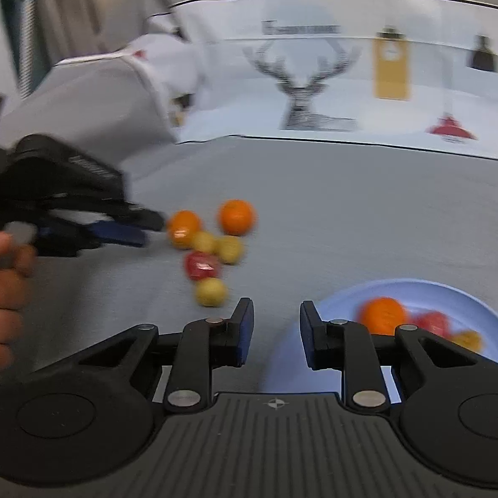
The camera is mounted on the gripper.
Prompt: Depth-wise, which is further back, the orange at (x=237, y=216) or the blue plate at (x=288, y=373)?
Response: the orange

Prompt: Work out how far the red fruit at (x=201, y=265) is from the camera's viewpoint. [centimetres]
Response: about 27.8 centimetres

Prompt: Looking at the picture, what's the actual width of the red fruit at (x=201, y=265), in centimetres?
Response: about 3.2 centimetres

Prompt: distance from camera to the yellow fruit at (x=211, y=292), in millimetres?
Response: about 262 millimetres

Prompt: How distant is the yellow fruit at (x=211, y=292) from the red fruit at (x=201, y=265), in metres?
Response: about 0.029 metres

